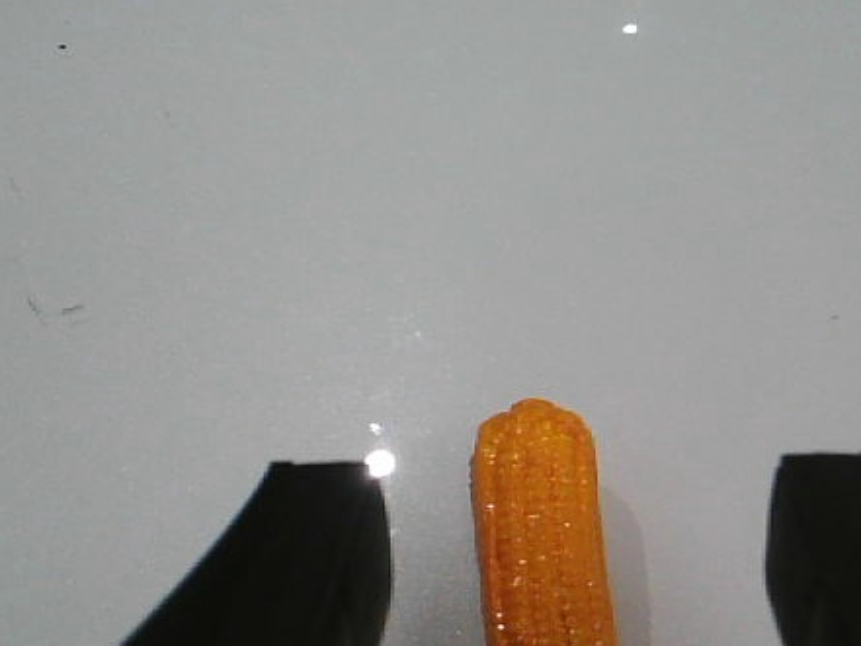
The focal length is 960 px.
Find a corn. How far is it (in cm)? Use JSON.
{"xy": [547, 586], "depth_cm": 30.6}
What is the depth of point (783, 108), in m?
0.490
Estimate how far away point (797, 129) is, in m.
0.479
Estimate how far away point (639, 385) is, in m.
0.397
